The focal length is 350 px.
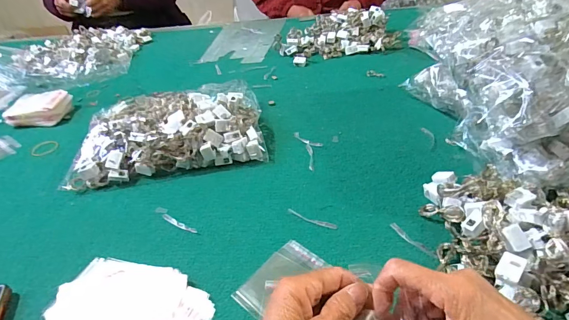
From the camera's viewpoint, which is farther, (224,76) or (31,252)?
(224,76)

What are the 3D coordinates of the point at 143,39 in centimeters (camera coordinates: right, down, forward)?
(-41.9, -36.1, 104.3)

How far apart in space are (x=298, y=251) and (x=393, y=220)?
0.124 m

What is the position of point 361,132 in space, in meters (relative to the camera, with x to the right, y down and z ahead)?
(0.128, -0.046, 0.581)

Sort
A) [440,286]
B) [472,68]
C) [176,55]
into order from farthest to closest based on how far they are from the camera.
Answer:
1. [176,55]
2. [472,68]
3. [440,286]

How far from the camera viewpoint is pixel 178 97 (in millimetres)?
590

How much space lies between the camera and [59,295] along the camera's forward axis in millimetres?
375

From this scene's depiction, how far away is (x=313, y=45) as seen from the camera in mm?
847

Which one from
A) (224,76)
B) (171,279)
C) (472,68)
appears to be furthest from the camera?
(224,76)

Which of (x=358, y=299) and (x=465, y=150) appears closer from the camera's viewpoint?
(x=358, y=299)

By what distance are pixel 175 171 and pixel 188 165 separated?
3.0cm

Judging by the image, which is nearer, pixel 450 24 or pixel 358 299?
pixel 358 299

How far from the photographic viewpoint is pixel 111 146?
1.734 ft

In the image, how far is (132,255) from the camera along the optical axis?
1.392ft

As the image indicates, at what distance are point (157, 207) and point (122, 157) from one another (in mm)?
103

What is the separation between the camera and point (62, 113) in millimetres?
714

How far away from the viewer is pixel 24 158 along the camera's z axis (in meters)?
0.619

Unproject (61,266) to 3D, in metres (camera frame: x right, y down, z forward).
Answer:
(-0.269, 0.129, 0.423)

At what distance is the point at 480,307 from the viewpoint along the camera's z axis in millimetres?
226

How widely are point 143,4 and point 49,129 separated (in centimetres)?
88.4

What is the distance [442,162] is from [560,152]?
0.444ft

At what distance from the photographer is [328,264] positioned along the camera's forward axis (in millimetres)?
387

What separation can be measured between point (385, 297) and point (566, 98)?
0.289 m
